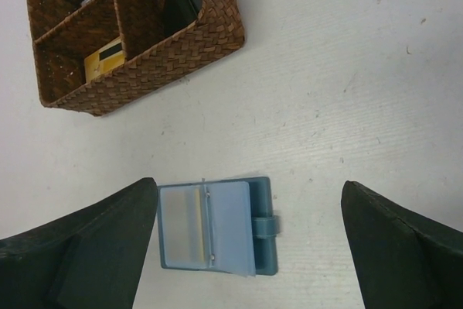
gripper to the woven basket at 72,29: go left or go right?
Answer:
left
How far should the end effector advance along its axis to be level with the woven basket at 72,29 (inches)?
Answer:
11.8in
